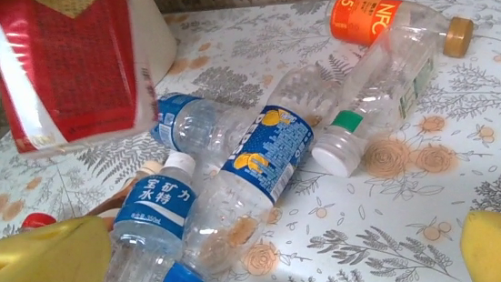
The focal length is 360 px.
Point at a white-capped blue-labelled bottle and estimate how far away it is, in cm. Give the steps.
Position in the image: (149, 222)
Opposite edges: (114, 225), (180, 245)
Apparent size = √((180 - 114)² + (245 - 225)²) = 69 px
Real size ≈ 5.8 cm
Distance from the camera = focal length · real size / apparent size = 360 · 5.8 / 69 = 30.3 cm
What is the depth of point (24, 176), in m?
0.495
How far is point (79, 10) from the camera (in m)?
0.167
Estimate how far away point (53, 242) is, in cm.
7.4
